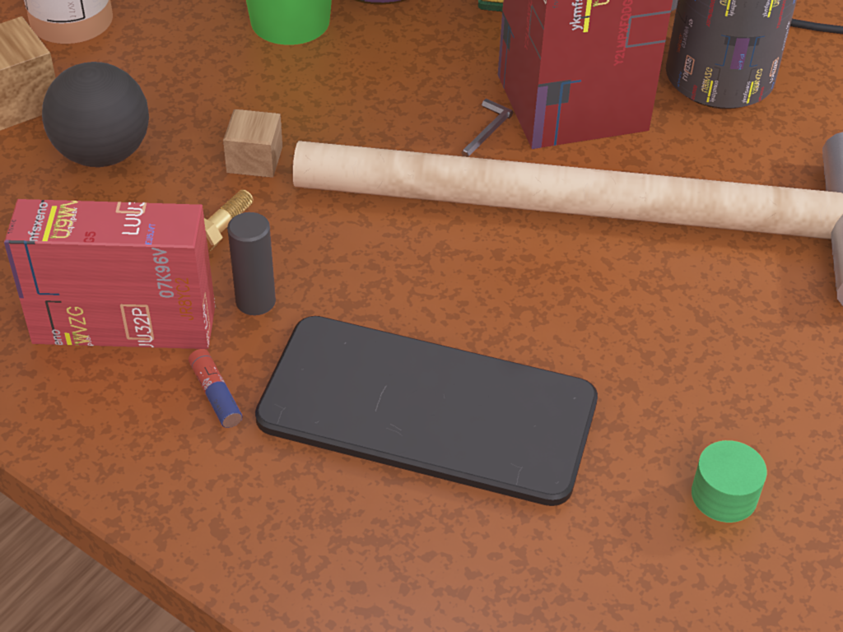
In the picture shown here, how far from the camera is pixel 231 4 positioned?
895 millimetres

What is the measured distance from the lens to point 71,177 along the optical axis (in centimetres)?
78.6

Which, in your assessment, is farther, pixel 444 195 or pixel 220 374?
pixel 444 195

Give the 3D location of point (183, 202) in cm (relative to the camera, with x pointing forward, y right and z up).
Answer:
(77.5, -12.9, 6.2)

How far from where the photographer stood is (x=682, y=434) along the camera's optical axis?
0.675 metres

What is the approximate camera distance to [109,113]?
75.3 centimetres

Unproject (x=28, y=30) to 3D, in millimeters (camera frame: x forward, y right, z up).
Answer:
(808, -222, 161)

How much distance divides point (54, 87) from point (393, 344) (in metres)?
0.234

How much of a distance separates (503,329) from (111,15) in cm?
34.2

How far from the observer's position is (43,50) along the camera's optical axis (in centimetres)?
79.6

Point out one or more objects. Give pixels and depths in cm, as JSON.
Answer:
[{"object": "phone", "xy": [430, 409], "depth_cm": 67.2}, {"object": "bolt", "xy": [225, 216], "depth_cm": 75.1}]

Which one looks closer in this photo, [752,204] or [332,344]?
[332,344]

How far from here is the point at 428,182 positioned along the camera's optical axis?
761 millimetres

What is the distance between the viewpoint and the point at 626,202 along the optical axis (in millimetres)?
754

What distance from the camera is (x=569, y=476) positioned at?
647 mm

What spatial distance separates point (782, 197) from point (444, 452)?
237 mm

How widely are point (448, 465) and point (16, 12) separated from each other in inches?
17.14

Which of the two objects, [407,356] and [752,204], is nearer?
[407,356]
